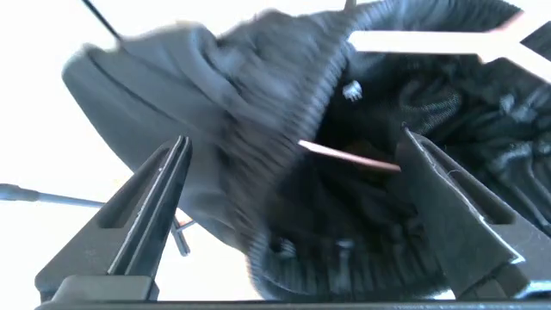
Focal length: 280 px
Quick one: depth of the spot at 225,288, in feet? Roughly is fine.
=> about 4 ft
Please tell me the depth of the spot at 178,270 as seen from the camera. Answer in feet. Roughly is fine.
=> about 4 ft
Looking at this photo, what's the depth of the spot at 219,266, in feet? Roughly is fine.
=> about 4 ft
Compute the depth of the spot at 188,248 in camera coordinates. Answer in feet. Roughly is fine.
=> about 4 ft
